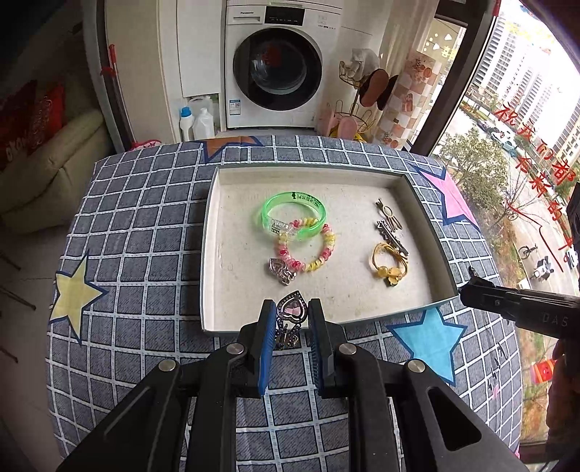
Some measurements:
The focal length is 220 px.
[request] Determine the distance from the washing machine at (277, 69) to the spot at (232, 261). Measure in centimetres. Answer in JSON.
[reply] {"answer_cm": 111.3}
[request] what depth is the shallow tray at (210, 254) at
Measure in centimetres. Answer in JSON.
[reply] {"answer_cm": 23.1}
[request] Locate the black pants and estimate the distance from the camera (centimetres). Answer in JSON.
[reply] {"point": null, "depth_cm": null}
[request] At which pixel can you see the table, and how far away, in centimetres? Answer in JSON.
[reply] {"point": [138, 218], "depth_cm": 25.5}
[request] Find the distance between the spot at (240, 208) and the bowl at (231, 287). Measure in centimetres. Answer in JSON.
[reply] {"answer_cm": null}
